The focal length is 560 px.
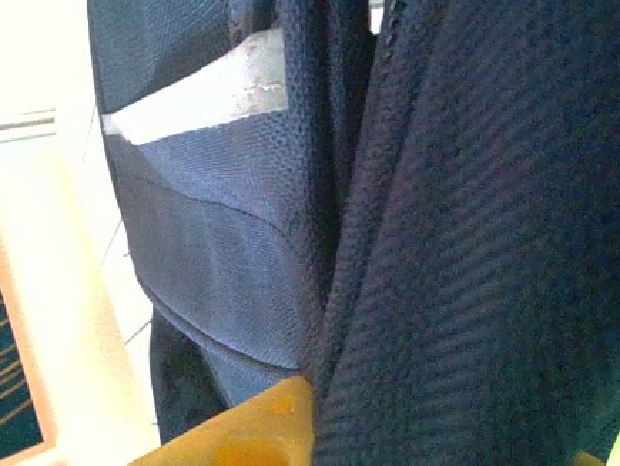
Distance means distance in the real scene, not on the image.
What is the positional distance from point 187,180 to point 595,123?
0.373ft

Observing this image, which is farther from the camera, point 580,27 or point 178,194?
point 178,194

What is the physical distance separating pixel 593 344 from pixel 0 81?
29.63 inches

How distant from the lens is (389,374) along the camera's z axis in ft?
0.212

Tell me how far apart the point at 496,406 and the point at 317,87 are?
5.3 cm

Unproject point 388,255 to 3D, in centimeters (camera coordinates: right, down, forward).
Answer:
(0.9, 0.3, 6.6)

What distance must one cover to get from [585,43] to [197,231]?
4.62 inches

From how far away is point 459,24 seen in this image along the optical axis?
0.189 ft

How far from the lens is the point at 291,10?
83mm

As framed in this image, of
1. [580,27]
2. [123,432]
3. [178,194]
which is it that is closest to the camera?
[580,27]

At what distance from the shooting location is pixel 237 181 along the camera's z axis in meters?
0.120

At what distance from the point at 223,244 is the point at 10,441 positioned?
68.2 cm

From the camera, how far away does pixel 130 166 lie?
18.5 cm

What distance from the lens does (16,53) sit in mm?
624

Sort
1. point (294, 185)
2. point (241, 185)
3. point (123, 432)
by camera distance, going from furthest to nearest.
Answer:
1. point (123, 432)
2. point (241, 185)
3. point (294, 185)

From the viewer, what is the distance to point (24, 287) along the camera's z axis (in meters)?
0.733

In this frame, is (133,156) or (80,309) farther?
(80,309)

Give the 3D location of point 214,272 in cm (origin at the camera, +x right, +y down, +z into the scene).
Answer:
(-2.4, 1.0, 14.7)

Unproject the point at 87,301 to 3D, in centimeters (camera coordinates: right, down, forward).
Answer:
(-28.6, 8.7, 74.9)

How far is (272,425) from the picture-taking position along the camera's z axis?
7.6 cm

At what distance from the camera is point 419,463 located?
6.0cm

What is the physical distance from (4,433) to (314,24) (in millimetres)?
749
